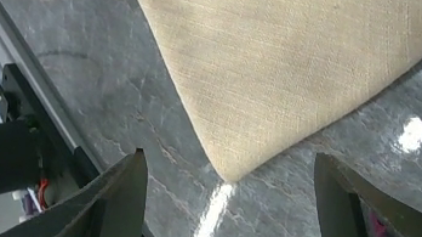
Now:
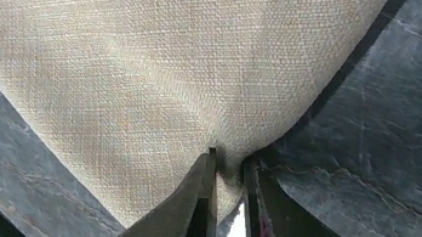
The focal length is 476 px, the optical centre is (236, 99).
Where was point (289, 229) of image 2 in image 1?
on the gripper
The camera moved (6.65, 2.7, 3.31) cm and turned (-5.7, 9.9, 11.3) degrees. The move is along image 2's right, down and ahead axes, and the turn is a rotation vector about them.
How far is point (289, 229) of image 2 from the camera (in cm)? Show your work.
In image 1: it moves with the camera, so can't triangulate
Depth ≈ 8.8 cm
